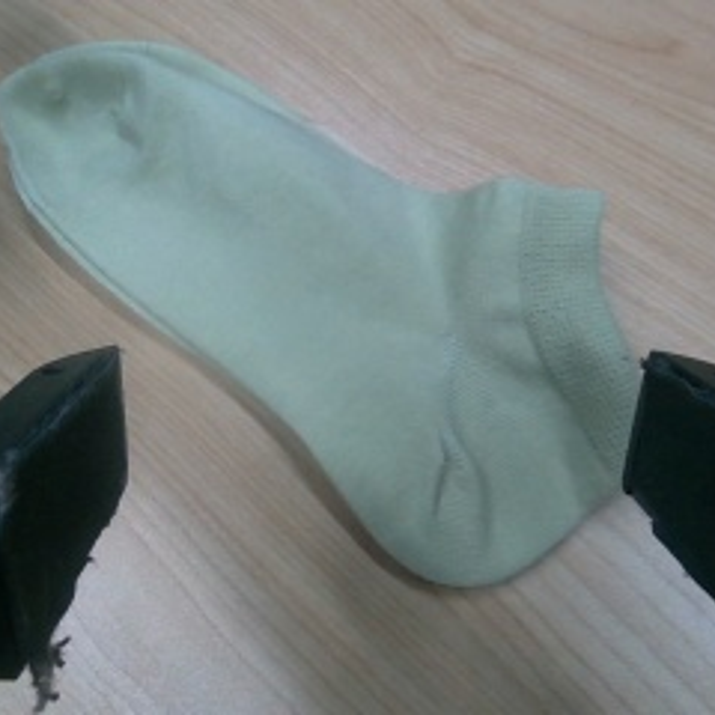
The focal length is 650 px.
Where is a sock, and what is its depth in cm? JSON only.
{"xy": [394, 305], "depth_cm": 16.1}
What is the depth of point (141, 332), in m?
0.177
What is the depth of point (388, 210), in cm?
17.7
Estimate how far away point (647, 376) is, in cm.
9.1
